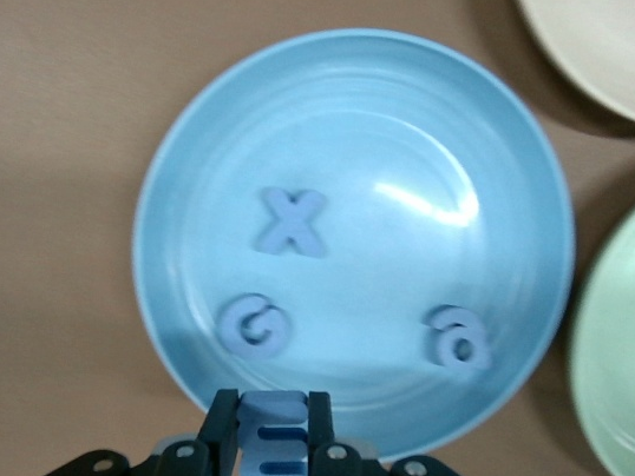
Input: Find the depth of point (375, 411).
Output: approx. 22.6 cm
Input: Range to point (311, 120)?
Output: approx. 21.3 cm
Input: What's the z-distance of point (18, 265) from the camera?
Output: approx. 21.7 cm
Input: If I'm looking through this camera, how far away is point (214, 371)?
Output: approx. 21.4 cm
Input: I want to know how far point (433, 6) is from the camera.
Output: approx. 22.2 cm
